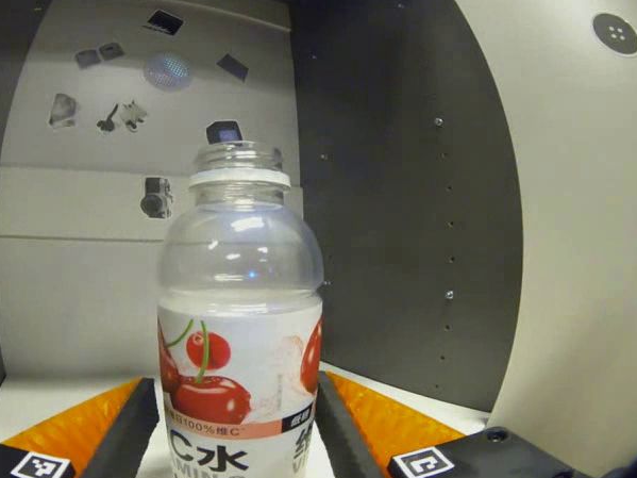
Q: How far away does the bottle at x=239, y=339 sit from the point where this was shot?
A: Roughly 98 mm from the viewpoint.
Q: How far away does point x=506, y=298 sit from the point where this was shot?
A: Roughly 224 mm from the viewpoint.
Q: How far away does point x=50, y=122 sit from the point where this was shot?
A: Roughly 244 mm from the viewpoint.
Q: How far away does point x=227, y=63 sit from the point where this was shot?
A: Roughly 379 mm from the viewpoint.
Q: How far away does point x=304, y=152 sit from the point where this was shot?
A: Roughly 428 mm from the viewpoint.
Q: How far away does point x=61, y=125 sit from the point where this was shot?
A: Roughly 252 mm from the viewpoint.
